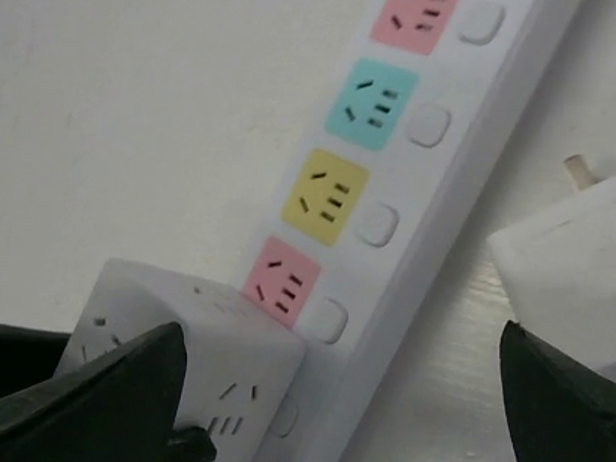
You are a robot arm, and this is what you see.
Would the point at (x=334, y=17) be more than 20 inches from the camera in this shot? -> no
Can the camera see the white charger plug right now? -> yes
